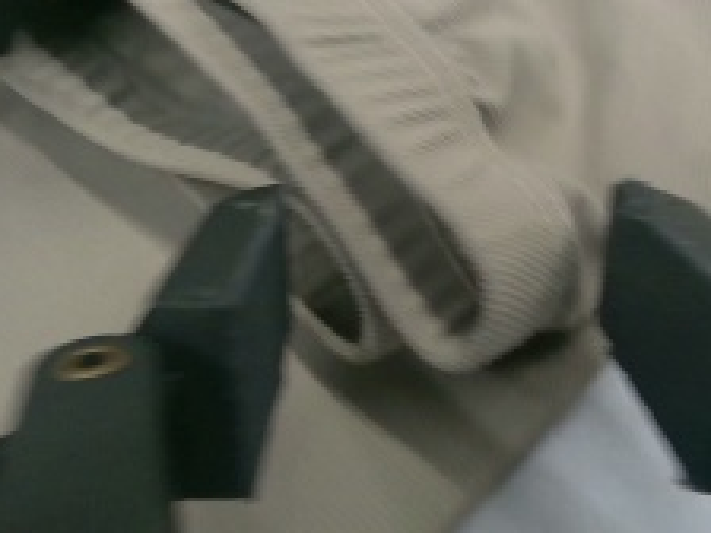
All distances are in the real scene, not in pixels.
Measure how far point (677, 138) and point (553, 328) are from each other. A rough figure will do.
Answer: around 0.05 meters
Judging from the image, how far is point (4, 33) from point (401, 65)? A rough figure will do.
Answer: around 0.08 meters
What's the depth to point (309, 337)? A rough figure will do.
Answer: around 0.11 meters
From where the camera stands, is point (677, 138) or point (33, 166) closer?
Answer: point (677, 138)
does point (7, 331) sit closer to the lens than point (553, 328) does
Answer: no
